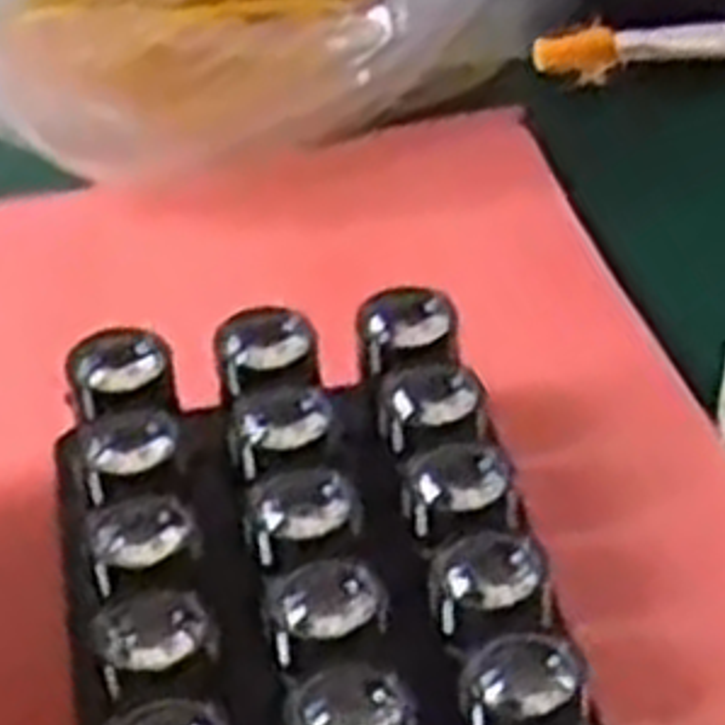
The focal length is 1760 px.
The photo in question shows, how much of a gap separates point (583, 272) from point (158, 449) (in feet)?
0.473

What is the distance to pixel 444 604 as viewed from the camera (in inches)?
13.20

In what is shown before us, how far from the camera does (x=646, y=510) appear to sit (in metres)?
0.388

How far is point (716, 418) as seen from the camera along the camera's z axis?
0.427 m

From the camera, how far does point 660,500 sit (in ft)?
1.278

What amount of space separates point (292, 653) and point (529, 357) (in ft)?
0.429

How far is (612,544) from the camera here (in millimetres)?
382

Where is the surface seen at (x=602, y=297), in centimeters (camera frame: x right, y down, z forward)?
(6.2, -1.7, 45.4)

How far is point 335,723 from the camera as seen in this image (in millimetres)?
309

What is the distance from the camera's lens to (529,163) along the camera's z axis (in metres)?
0.503

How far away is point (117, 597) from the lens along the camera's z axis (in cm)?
34.2

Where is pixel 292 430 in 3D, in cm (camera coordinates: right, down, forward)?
(-1.4, 1.4, 37.0)

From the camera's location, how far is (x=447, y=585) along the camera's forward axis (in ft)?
1.104

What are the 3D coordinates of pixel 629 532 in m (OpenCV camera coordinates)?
(0.059, 0.037, 0.384)
